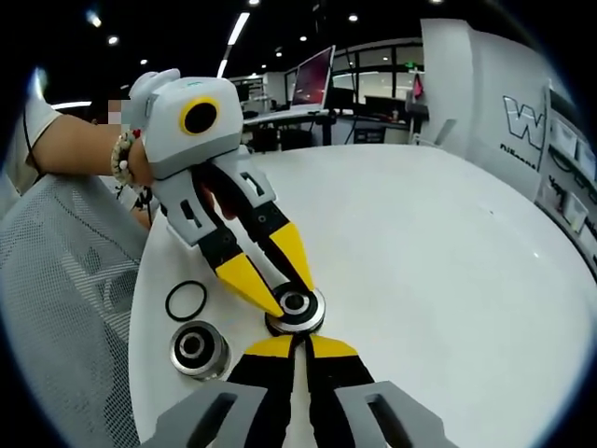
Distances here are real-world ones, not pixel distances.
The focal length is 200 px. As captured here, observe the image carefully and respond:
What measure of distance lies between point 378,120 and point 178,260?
214.3cm

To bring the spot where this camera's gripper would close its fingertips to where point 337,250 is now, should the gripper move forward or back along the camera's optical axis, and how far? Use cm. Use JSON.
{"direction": "forward", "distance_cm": 6.7}

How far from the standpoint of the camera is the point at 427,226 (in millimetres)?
220

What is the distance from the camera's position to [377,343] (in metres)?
0.116

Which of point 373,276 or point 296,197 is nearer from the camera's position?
point 373,276

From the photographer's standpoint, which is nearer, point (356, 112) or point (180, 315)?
point (180, 315)

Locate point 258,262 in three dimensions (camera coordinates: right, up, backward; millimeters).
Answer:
(-40, -23, -183)

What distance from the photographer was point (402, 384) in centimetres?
8.9

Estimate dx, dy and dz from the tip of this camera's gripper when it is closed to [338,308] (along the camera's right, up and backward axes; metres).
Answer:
(0.024, 0.008, -0.017)

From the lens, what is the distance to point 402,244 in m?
0.196

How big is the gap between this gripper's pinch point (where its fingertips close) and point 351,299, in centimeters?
4.4

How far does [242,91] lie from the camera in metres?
2.412

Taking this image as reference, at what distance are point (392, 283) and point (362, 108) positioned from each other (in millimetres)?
2508

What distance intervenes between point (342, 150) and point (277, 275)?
1.505 feet

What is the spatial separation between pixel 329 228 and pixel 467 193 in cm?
36.0

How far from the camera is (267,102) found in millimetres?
3075

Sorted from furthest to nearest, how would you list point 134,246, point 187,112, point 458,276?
1. point 134,246
2. point 458,276
3. point 187,112

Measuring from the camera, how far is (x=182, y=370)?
0.286ft

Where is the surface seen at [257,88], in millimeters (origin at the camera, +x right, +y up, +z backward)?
(-953, 3313, -3358)

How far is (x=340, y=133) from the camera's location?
1.681 metres

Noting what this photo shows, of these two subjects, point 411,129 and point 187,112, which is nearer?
point 187,112

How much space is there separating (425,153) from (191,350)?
0.810 m

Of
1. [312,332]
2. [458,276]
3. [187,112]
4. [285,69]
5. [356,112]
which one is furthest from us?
[285,69]

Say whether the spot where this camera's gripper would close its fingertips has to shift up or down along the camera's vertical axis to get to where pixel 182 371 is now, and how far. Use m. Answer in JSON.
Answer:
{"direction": "down", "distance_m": 0.022}

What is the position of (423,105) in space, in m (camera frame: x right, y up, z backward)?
(1.323, 1.446, -1.469)

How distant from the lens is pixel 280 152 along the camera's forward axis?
502mm

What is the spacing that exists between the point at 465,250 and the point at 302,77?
2.588ft
